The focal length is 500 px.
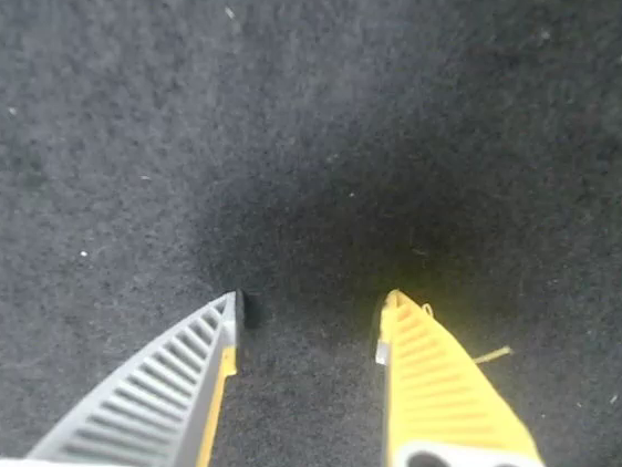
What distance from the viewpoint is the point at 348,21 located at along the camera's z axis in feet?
0.386

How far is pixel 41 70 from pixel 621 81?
14.0 cm

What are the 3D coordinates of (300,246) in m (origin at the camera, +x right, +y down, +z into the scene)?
(-0.003, 0.004, 0.145)

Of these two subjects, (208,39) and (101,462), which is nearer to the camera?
(101,462)

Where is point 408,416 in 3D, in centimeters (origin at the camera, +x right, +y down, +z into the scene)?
(1.7, 3.2, 9.0)

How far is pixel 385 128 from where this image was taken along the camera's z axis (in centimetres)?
12.9

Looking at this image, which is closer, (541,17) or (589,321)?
(541,17)

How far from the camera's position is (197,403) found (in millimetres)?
94

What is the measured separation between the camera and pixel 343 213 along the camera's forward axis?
14.0cm

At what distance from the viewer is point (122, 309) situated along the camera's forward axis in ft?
0.508

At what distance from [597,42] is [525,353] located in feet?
0.301

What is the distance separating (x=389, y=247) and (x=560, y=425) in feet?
0.305

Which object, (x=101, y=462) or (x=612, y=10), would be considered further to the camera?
(x=612, y=10)

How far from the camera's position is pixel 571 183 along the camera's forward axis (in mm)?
135

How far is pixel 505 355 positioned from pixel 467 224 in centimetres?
4.9

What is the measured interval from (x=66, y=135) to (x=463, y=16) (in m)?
0.102

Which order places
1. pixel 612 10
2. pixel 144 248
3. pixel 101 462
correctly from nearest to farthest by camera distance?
pixel 101 462
pixel 612 10
pixel 144 248

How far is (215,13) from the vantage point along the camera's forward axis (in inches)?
4.61

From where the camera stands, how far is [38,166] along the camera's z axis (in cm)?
13.3

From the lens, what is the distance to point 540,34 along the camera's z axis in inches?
4.67

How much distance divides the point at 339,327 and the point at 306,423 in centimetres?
4.3

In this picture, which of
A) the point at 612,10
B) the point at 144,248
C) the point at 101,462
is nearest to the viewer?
the point at 101,462

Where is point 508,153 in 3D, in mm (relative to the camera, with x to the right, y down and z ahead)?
(51, -21, 131)
